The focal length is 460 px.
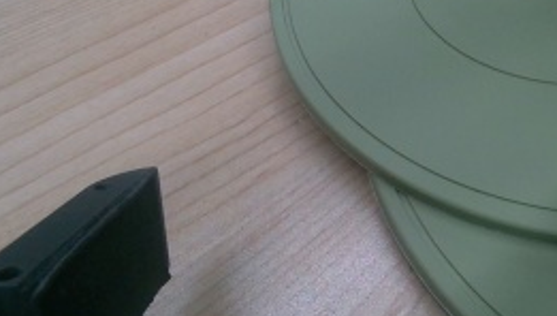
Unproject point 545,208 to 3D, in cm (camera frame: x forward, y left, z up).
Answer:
(9.2, -5.7, -1.1)

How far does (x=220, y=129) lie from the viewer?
0.14 metres

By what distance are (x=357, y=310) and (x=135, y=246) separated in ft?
0.17

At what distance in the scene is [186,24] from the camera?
160 mm

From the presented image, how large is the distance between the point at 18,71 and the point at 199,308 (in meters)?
0.10

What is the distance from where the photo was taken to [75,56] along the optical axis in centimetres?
16.0

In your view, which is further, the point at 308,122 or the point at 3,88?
the point at 3,88

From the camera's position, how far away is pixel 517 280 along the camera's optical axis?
3.51 inches

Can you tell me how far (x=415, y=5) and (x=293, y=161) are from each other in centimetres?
5.5

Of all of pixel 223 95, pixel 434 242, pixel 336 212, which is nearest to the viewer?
pixel 434 242

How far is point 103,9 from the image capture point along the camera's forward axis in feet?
0.56

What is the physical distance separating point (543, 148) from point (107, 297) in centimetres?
9.2

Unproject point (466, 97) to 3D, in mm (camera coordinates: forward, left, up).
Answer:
(109, -46, 15)

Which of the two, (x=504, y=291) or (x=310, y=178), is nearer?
(x=504, y=291)

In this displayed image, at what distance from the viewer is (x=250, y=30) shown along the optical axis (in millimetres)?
155

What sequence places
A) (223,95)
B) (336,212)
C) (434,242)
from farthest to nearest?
(223,95), (336,212), (434,242)

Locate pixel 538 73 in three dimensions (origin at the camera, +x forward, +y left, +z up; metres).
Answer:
(0.109, -0.065, 0.021)

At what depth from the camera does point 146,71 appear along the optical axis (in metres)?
0.15

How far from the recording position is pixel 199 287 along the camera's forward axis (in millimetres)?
115

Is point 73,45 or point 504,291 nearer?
point 504,291

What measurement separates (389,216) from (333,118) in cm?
2.7

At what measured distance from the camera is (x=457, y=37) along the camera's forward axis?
11.8 centimetres
